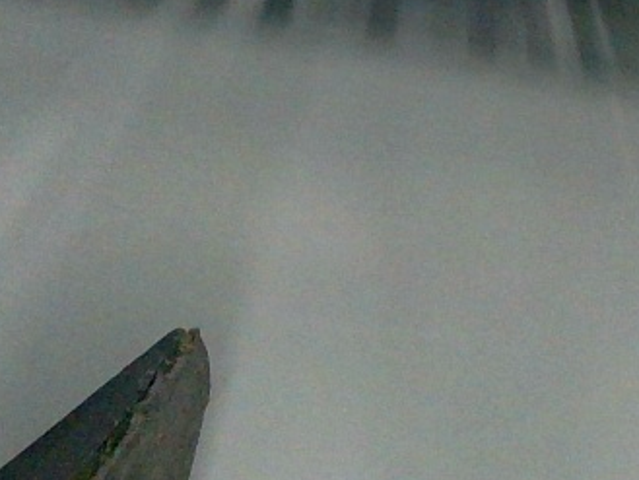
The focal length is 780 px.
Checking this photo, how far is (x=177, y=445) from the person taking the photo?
12.4 centimetres

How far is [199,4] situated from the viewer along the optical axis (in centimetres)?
126.3

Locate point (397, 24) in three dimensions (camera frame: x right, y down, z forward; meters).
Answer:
(0.129, -0.361, 1.277)

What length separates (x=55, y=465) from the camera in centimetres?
8.0

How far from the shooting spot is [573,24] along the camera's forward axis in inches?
52.57

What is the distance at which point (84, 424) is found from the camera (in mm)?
86

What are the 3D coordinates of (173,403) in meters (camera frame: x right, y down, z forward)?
(-0.019, 0.021, 0.107)

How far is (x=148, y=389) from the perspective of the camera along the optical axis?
0.301 ft

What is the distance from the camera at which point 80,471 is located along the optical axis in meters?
0.080

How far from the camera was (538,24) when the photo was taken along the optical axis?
1324mm

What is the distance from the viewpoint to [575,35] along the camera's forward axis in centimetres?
130.8
